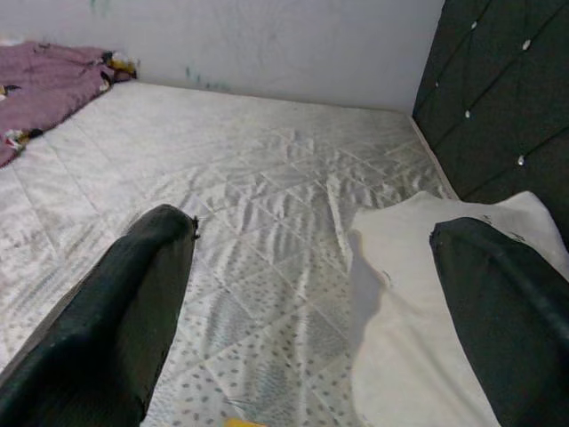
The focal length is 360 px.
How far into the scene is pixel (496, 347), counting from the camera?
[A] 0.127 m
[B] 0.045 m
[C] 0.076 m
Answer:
C
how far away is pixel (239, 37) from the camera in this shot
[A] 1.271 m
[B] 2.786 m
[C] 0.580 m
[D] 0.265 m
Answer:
A
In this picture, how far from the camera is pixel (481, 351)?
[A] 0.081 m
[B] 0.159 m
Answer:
A
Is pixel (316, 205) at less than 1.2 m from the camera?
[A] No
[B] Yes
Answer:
B
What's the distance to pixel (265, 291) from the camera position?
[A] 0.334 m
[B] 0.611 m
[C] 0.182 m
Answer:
B
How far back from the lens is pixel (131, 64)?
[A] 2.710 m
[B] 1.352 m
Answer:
B
